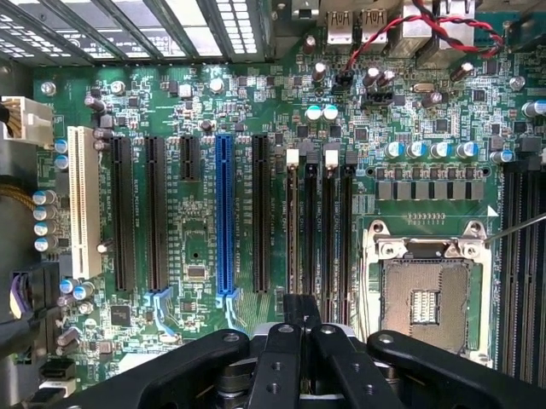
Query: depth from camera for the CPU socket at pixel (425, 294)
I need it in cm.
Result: I'd say 19.5 cm.
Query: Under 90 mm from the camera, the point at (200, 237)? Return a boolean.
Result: False
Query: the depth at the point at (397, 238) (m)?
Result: It's about 0.193 m away.
